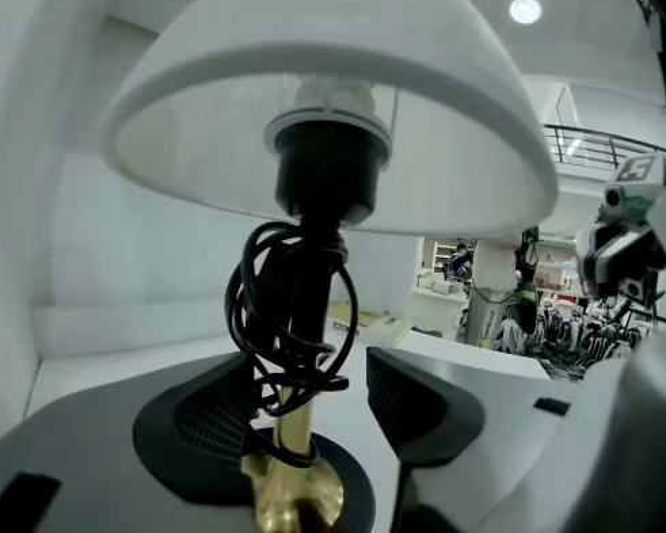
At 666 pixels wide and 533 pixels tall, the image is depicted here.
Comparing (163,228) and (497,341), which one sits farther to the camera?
(497,341)

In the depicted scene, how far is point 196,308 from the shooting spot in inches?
11.58

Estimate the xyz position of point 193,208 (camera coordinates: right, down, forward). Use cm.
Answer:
(-22.8, -9.5, 28.4)

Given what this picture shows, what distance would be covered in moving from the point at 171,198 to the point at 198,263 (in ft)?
0.380

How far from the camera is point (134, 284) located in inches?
8.67

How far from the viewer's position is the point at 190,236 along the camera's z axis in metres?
0.287

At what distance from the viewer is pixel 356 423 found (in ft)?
0.699

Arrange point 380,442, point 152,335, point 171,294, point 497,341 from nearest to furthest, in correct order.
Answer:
point 380,442, point 152,335, point 171,294, point 497,341

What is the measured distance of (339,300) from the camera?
0.653 m

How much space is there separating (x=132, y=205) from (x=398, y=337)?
0.548 metres

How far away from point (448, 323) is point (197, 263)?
125.9 centimetres

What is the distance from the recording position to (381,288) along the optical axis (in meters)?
0.597

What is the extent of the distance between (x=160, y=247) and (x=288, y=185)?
30.3 cm

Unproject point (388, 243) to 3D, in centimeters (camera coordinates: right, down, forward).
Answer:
(16.3, -6.7, 59.0)

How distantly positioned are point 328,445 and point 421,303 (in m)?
1.168

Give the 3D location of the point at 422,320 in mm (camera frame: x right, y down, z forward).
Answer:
(553, 335, 1203)

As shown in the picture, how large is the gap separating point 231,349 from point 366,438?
0.245m

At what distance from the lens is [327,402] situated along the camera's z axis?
0.245 metres

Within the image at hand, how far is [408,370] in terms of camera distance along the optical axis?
0.070 m

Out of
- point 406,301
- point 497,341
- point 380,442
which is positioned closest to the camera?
point 380,442

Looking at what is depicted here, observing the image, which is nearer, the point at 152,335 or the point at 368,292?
the point at 152,335

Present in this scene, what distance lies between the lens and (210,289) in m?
0.329
